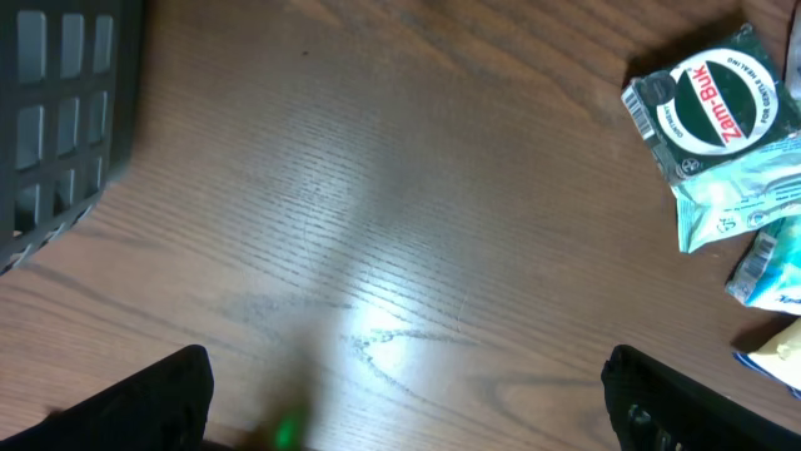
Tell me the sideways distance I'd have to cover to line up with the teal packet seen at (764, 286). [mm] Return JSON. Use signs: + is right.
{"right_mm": 238}
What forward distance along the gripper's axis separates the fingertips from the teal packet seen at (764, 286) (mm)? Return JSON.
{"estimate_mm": 150}
